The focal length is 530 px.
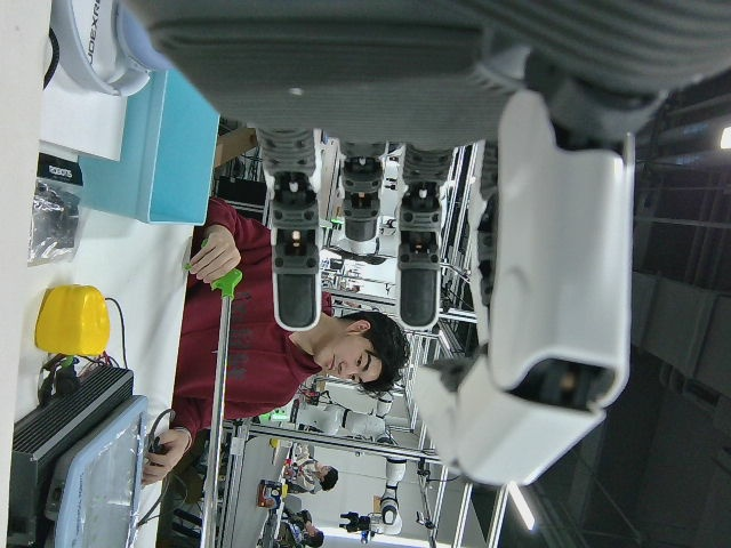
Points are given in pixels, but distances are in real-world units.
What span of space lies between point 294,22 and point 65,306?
680mm

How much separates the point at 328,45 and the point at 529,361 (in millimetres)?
57

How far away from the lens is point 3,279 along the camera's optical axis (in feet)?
1.48

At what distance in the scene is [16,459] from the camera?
57.7cm

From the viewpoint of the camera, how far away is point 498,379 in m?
0.09

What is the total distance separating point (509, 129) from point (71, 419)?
2.387 ft

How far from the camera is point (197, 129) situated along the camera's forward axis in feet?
2.81

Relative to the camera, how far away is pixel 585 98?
0.239ft

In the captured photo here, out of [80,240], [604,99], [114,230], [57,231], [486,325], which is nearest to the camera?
[604,99]

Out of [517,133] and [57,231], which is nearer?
[517,133]

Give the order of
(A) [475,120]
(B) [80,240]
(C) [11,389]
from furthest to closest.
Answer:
(B) [80,240], (C) [11,389], (A) [475,120]

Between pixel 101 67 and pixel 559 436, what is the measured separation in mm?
639

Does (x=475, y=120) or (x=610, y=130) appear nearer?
(x=610, y=130)

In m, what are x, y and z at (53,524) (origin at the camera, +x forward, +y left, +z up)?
(0.619, 0.370, -0.298)

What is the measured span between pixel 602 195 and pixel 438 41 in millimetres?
33

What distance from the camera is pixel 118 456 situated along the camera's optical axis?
73.0cm

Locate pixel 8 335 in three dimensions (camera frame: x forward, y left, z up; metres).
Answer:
(0.470, 0.320, -0.057)

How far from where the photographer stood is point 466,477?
4.32 inches

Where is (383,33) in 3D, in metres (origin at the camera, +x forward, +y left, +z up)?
(0.074, -0.002, 0.033)

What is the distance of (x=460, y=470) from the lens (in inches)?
4.18

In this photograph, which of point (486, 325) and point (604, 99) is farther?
point (486, 325)

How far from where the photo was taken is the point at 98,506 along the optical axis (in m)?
0.68
